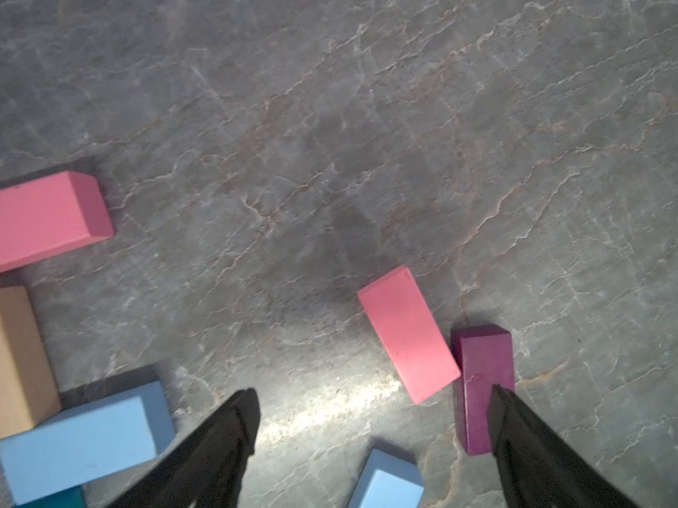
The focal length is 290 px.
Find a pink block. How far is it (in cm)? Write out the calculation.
Position in the image: (392, 300)
Edges: (381, 278), (438, 390)
Size in pixels = √((438 − 381)² + (390 − 278)²) = 126 px
Physical size ≈ 6.2 cm
Depth = focal length × physical size ÷ size in pixels = 290 × 6.2 ÷ 126 = 14.3 cm
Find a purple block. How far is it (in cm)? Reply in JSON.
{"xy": [480, 344], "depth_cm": 15.0}
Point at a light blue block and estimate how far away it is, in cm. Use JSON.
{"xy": [104, 436], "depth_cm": 12.9}
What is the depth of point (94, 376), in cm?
14.1
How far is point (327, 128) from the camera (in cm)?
15.4
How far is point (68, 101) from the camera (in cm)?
13.8
